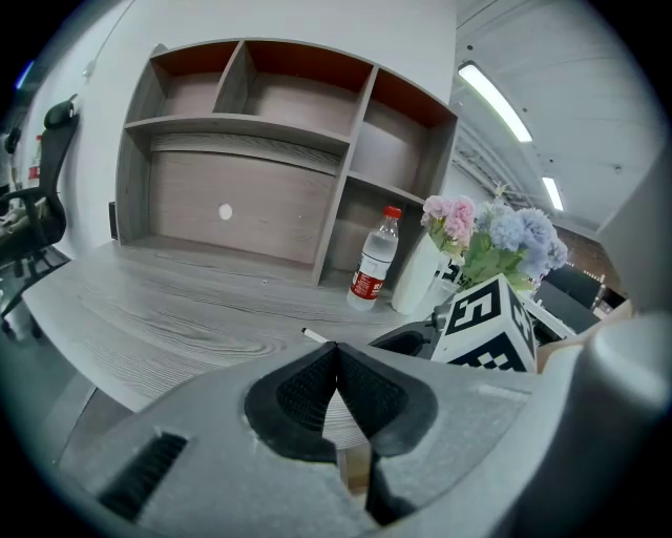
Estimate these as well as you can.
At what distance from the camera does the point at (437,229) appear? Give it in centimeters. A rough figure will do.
30

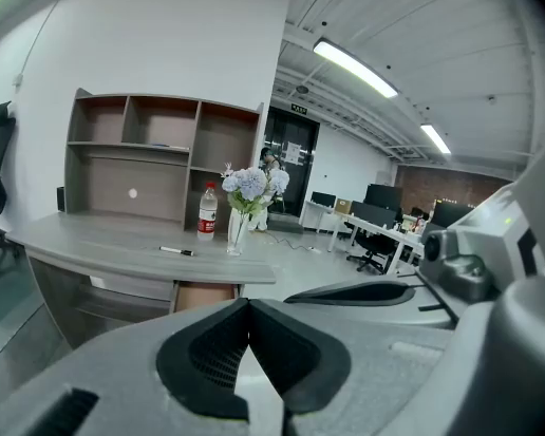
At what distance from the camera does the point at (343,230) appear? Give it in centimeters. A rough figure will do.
427

